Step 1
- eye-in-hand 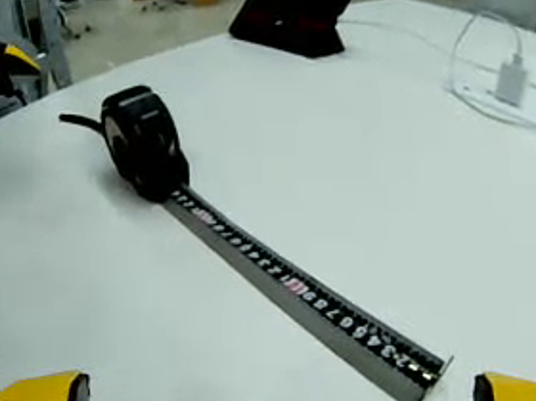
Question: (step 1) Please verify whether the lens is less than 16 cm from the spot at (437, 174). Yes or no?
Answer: no

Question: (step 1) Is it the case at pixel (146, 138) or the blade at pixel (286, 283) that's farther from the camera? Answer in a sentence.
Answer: Between the case at pixel (146, 138) and the blade at pixel (286, 283), the object deeper in the scene is the case.

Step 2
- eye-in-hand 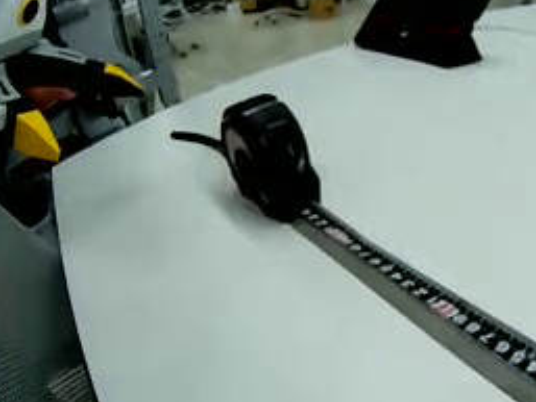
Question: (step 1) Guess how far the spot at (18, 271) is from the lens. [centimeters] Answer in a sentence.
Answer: The camera is separated from the spot at (18, 271) by 27.7 cm.

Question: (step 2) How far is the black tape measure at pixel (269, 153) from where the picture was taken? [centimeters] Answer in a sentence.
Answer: The camera sees the black tape measure at pixel (269, 153) at a depth of 32.2 cm.

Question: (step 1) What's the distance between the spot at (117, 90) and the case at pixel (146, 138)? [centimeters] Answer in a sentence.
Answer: distance from the spot at (117, 90) to the case at pixel (146, 138) is roughly 29.9 cm

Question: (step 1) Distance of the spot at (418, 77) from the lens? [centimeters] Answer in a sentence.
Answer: Along the camera's viewing axis, the spot at (418, 77) is 50.1 cm out.

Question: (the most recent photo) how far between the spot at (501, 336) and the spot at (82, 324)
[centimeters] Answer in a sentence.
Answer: distance from the spot at (501, 336) to the spot at (82, 324) is roughly 28.6 cm

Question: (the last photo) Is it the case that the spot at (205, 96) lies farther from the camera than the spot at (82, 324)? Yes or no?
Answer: yes

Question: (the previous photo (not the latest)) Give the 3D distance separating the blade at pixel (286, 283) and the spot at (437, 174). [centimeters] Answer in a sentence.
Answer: The direct distance between the blade at pixel (286, 283) and the spot at (437, 174) works out to 18.2 cm.

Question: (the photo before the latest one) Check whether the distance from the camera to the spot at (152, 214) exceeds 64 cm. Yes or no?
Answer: no

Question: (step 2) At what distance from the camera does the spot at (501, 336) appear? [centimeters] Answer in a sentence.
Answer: The spot at (501, 336) has a depth from the camera of 19.7 cm.

